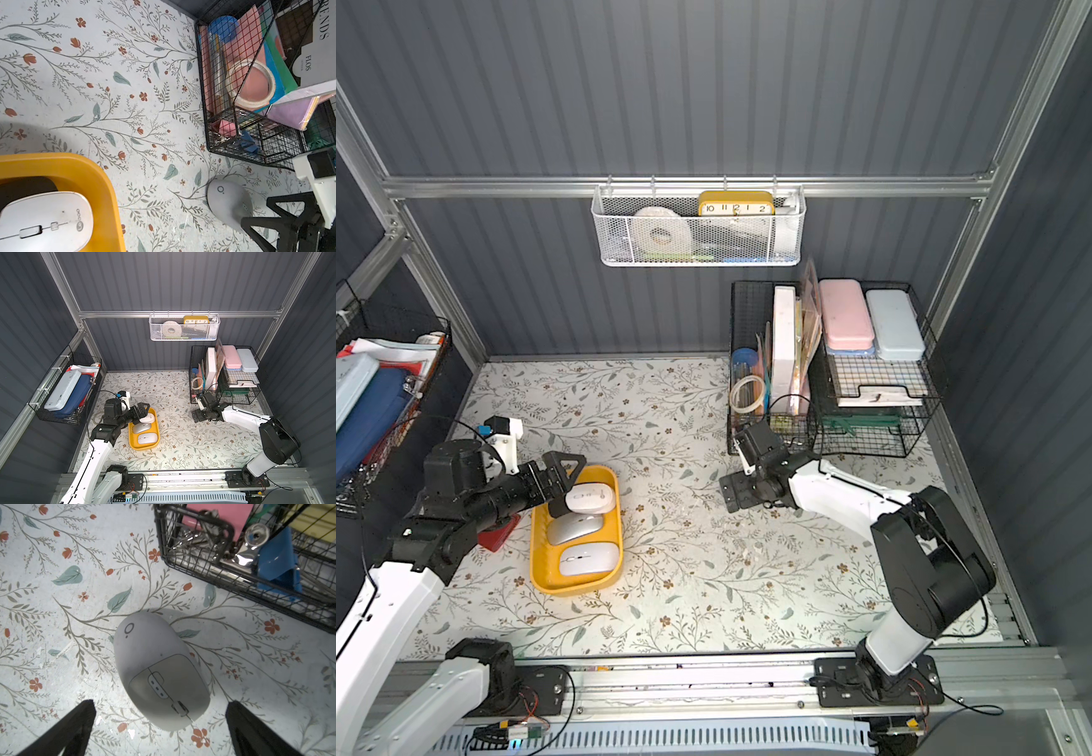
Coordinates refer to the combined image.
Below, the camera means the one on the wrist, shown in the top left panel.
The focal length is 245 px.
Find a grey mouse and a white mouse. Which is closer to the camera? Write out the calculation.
Grey mouse: pixel (227, 200), depth: about 40.6 cm
White mouse: pixel (43, 228), depth: about 21.1 cm
Comparison: 21.1 < 40.6
Answer: white mouse
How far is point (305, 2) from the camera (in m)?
0.456
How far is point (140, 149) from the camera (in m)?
0.369
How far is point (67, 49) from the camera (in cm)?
34.7
